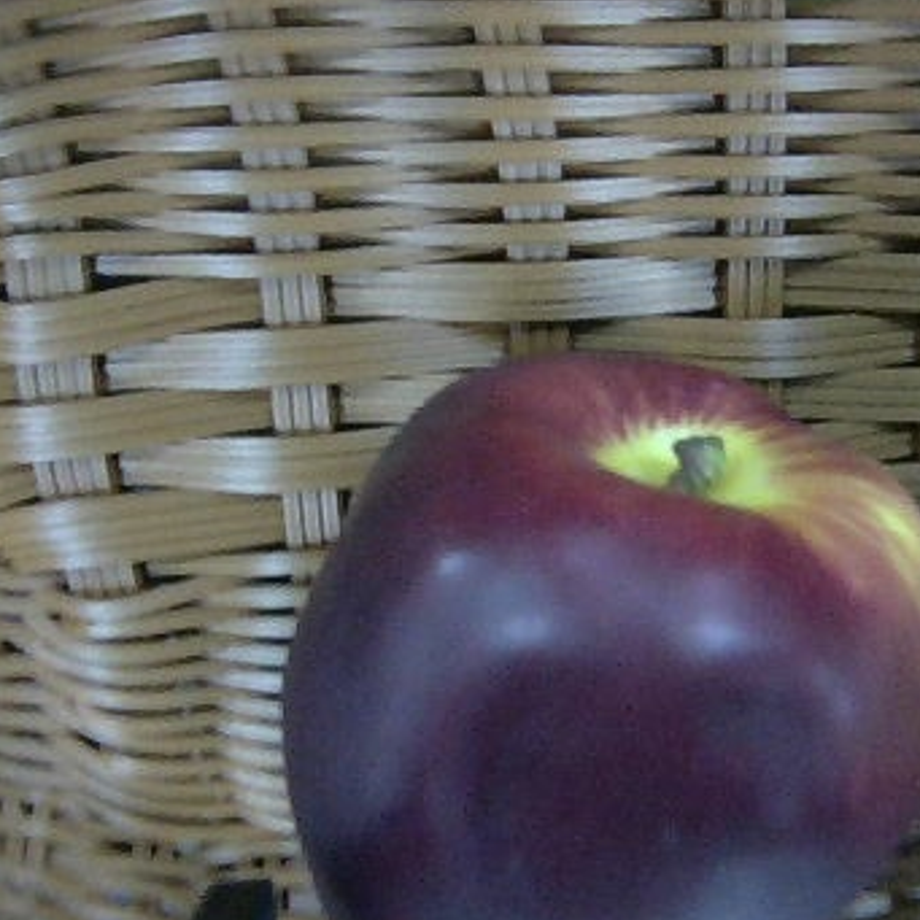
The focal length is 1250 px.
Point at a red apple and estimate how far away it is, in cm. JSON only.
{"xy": [621, 681], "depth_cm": 12.3}
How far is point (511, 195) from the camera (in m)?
0.173
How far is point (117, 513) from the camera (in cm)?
18.6
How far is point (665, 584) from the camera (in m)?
0.123
